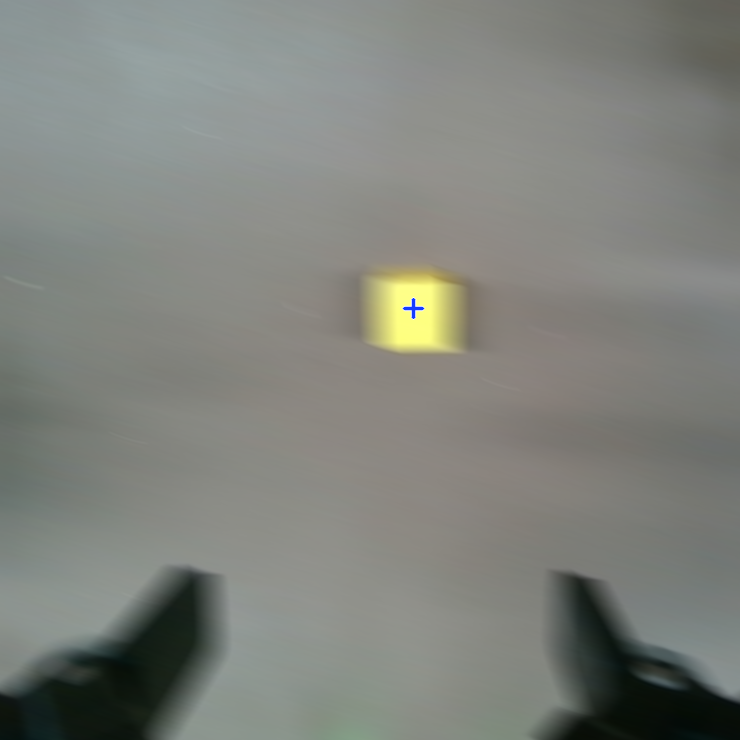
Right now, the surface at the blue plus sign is 27 cm from the gripper tips.
